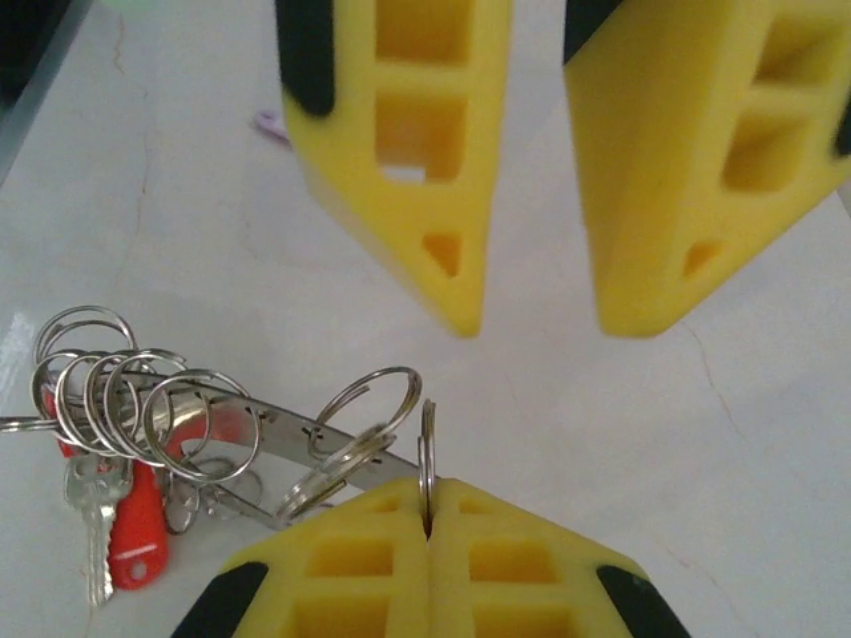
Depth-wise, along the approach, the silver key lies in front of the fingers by 63 mm.
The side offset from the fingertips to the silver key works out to 115 mm to the left.
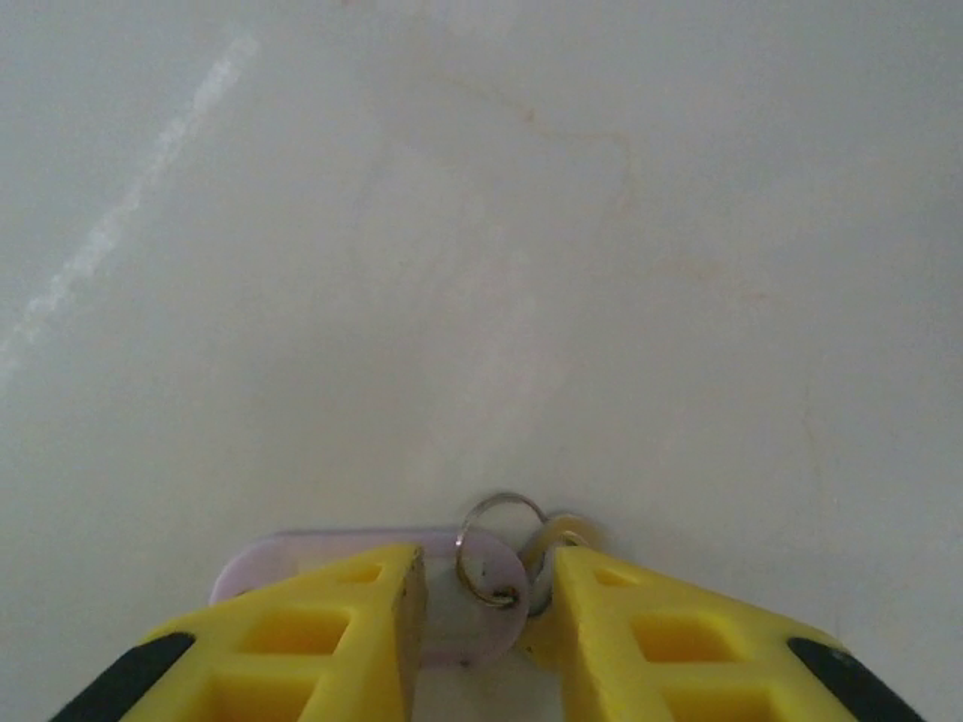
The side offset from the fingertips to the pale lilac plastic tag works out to 3 mm to the left.
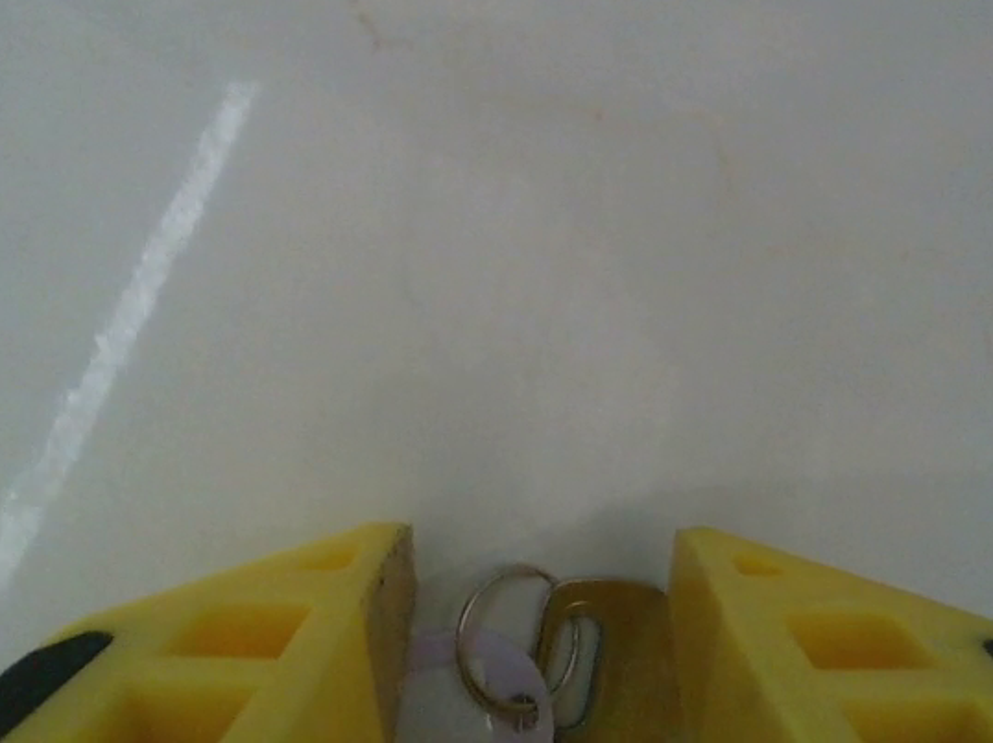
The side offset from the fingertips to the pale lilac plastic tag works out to 4 mm to the left.
